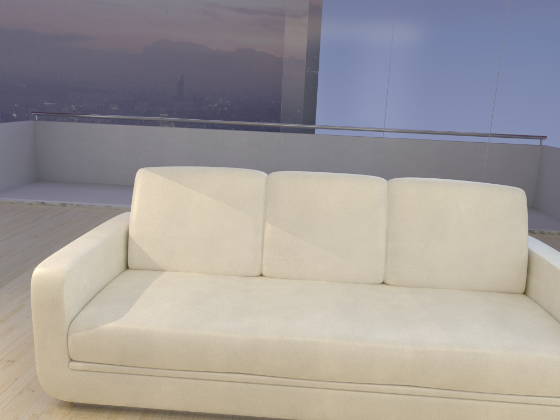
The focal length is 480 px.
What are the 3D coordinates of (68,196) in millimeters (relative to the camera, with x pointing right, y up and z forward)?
(-2315, 153, 5312)

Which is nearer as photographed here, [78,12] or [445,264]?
[445,264]

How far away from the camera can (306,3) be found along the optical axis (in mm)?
4431

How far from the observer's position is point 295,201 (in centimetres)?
226

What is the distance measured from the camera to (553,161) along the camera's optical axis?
4.62m

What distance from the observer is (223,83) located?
10.2 meters

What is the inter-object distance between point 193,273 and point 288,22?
3038 mm

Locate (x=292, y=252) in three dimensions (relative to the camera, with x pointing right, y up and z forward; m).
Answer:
(0.06, -0.20, 2.24)

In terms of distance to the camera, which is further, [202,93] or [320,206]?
[202,93]

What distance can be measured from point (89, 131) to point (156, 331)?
479cm

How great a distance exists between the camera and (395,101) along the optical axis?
4.58m

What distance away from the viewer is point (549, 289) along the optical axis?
6.71ft

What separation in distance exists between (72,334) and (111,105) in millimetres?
7875

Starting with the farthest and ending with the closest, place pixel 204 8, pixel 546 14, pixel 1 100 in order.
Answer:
pixel 204 8, pixel 1 100, pixel 546 14

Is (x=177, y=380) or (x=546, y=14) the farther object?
(x=546, y=14)

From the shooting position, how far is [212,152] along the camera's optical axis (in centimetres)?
591

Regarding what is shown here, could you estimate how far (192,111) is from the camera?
32.5 feet

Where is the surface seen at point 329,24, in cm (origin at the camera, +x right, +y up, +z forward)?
(46, 171, 446)

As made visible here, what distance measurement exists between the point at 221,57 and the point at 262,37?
1.13m

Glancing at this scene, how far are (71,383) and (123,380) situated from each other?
20cm

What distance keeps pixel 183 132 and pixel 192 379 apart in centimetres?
445

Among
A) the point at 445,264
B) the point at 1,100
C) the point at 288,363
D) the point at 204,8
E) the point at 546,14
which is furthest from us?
the point at 204,8

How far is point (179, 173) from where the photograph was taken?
2319mm
